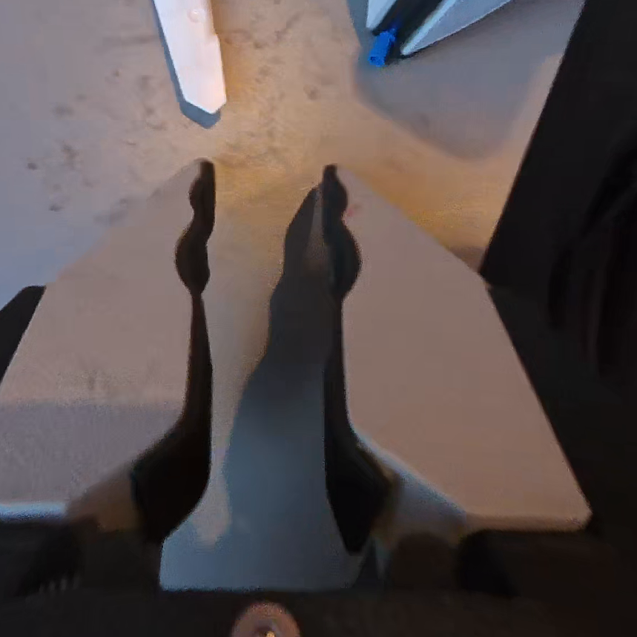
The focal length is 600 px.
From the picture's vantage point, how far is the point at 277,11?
0.504 feet

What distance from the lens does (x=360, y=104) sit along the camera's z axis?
6.30 inches

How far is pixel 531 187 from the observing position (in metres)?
0.28

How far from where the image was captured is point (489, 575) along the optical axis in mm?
67

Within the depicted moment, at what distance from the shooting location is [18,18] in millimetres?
138

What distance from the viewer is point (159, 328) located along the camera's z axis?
8.6 centimetres

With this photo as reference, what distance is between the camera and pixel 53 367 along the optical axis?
3.14 inches

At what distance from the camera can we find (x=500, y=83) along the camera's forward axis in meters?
0.17

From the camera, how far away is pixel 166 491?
0.07 m
